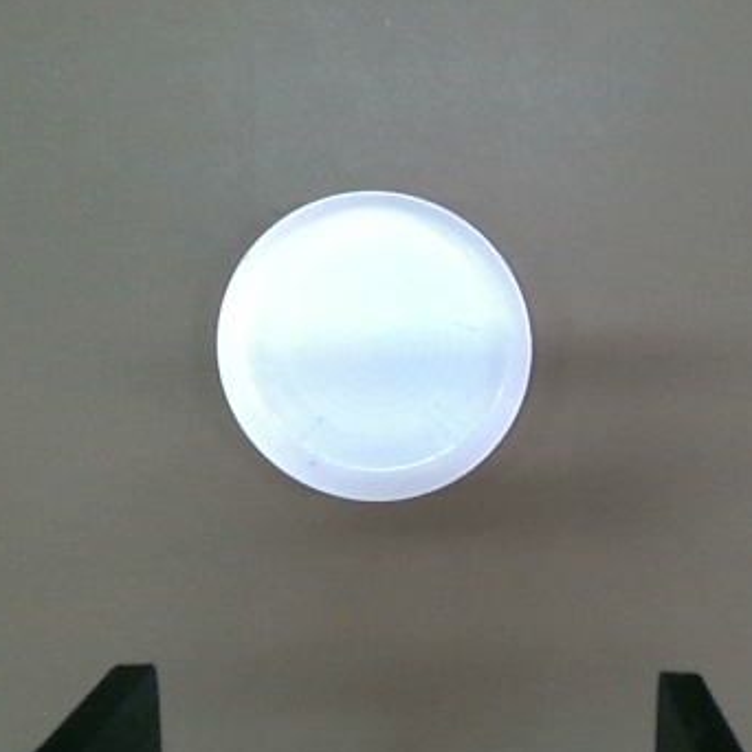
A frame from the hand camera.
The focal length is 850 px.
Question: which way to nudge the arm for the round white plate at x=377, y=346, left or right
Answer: left

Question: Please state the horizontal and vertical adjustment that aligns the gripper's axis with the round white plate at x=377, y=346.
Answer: left by 4.3 cm, up by 4.0 cm

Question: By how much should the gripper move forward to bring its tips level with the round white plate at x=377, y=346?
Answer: approximately 35.8 cm

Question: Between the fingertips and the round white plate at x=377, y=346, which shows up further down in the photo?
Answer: the fingertips

